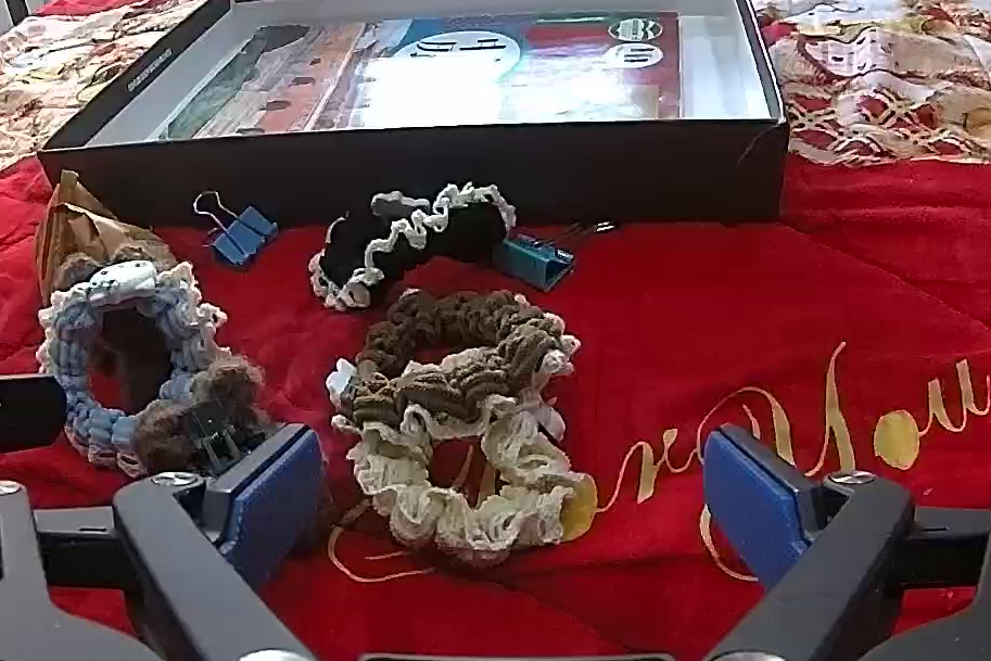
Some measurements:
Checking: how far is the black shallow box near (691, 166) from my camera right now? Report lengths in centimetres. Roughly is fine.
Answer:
Close to 28 centimetres.
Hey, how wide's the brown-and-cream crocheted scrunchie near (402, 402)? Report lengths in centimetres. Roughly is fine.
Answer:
Looks like 5 centimetres.
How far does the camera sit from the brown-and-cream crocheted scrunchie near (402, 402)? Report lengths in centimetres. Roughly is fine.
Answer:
Maybe 20 centimetres.
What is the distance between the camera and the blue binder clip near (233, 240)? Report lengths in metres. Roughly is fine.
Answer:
The depth is 0.31 metres.
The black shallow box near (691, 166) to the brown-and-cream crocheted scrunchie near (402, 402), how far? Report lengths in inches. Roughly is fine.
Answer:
About 6 inches.
